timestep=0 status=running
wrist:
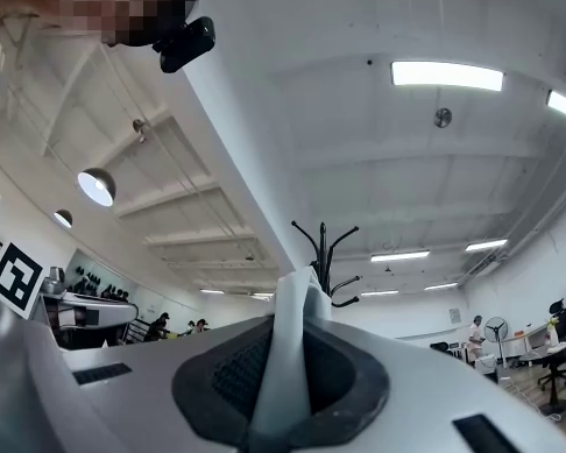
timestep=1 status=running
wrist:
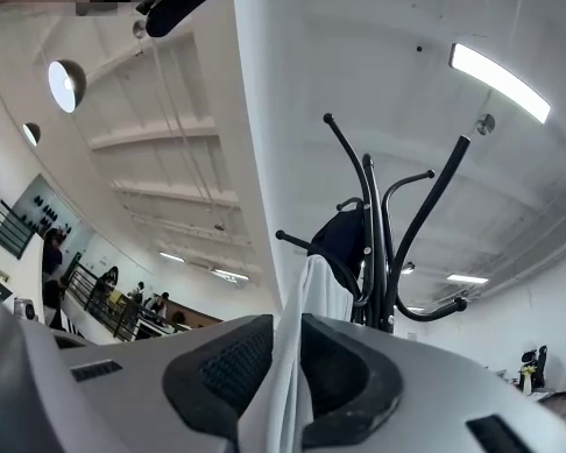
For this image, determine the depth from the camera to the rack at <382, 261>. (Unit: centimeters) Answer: 23cm
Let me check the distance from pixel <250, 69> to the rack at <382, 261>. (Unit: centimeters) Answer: 97cm
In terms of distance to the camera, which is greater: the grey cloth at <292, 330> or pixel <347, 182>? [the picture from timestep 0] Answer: pixel <347, 182>
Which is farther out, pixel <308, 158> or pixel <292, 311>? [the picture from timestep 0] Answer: pixel <308, 158>
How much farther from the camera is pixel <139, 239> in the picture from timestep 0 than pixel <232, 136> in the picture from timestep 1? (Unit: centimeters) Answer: 451cm
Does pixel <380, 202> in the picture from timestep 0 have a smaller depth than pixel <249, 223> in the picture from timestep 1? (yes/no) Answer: no
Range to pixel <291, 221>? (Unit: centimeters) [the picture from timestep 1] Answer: 371cm
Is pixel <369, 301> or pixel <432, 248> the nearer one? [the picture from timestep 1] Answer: pixel <369, 301>
